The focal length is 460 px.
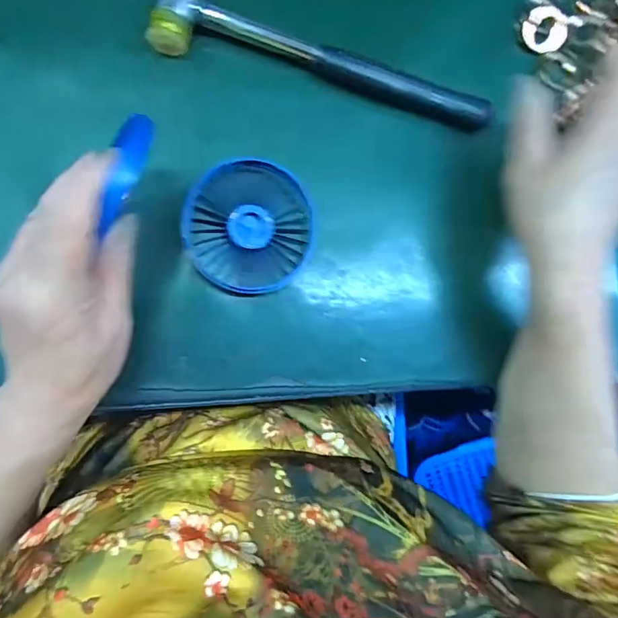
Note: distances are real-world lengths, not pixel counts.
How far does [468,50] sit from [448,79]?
3.1 centimetres

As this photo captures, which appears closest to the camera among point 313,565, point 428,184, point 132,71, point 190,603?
point 190,603

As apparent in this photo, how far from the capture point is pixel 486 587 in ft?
0.731

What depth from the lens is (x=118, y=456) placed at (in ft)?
1.080

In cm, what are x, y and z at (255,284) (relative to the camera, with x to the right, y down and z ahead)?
(-3.8, -1.6, 32.2)

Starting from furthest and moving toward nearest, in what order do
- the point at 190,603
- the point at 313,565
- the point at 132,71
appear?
1. the point at 132,71
2. the point at 313,565
3. the point at 190,603

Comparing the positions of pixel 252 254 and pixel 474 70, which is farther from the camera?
pixel 474 70

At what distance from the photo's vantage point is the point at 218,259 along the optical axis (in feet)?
1.026

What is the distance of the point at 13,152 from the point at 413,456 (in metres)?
0.718

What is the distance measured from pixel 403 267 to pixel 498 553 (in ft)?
0.623

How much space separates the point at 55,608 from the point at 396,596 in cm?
14.9

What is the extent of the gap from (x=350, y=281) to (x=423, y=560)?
0.601 feet

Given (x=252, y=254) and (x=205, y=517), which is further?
(x=252, y=254)

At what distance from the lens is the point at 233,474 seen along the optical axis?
258 mm

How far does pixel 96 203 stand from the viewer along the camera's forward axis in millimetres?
206

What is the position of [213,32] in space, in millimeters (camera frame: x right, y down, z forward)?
(-65, -184, 315)

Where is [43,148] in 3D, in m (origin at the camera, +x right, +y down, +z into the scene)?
(-0.172, -0.104, 0.290)

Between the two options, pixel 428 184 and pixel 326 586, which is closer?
pixel 326 586

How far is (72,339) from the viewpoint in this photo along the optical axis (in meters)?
0.216

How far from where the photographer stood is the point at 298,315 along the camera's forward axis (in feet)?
1.077

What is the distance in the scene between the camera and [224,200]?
0.312 m

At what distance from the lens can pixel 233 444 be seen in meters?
0.327
